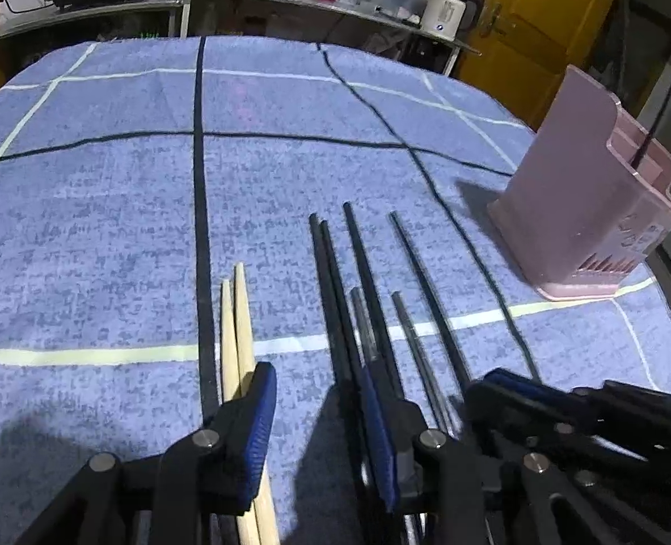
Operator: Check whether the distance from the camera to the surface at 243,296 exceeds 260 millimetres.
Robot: No.
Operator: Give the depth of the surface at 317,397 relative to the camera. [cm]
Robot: Approx. 12.8 centimetres.
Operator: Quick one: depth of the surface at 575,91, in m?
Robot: Approx. 0.164 metres.
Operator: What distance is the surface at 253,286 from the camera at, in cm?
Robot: Approx. 15.2 centimetres.
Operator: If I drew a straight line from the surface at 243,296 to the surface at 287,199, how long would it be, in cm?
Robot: Approx. 7.3 centimetres.
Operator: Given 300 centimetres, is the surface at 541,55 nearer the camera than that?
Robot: Yes.
